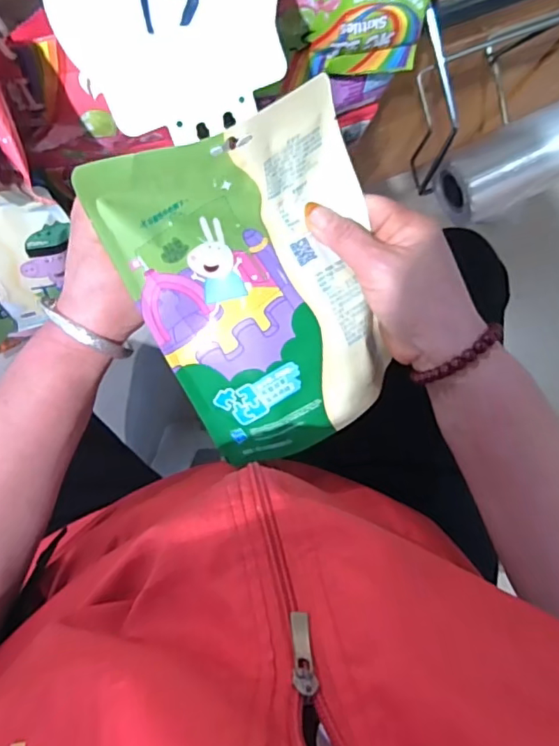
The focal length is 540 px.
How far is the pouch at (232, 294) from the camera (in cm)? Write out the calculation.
Endpoints: (200, 141), (316, 444)
Real size ≈ 19.7 cm
Size in the image = √((316 − 200)² + (444 − 141)²) = 324 px
Distance = focal length × real size / size in the image = 540 × 19.7 / 324 = 32.8 cm
